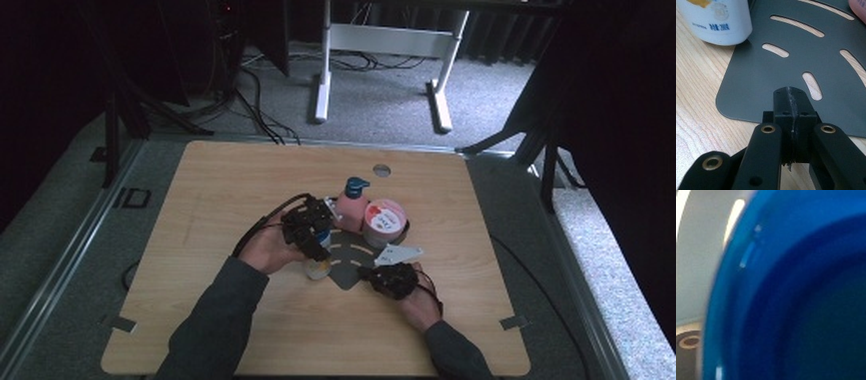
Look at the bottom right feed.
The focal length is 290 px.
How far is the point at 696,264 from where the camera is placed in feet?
0.652

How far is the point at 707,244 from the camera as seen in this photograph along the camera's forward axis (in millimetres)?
200

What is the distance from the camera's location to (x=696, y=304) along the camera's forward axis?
0.197 m

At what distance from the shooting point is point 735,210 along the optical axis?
20.1 cm

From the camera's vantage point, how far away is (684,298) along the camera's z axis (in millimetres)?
197

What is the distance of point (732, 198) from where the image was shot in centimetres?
20.2
